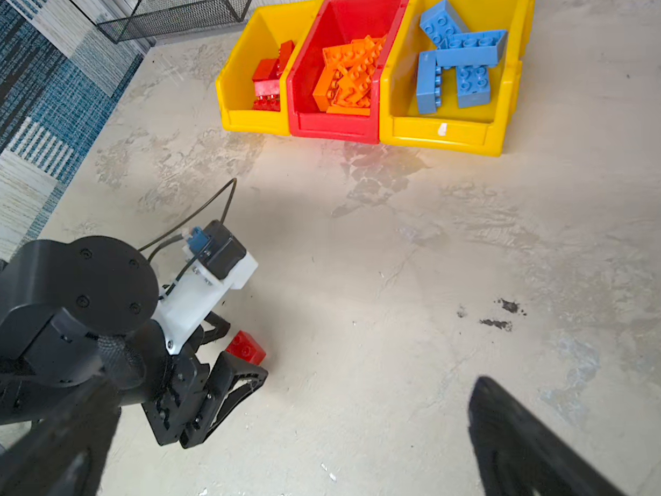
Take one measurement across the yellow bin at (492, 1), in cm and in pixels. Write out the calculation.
True span ~ 12.2 cm
Edge pixels: (392, 48), (521, 63)
Apparent span = sqrt((521 - 392)**2 + (63 - 48)**2) = 130 px
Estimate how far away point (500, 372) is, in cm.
29.0
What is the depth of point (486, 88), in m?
0.386
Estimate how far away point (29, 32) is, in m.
0.689
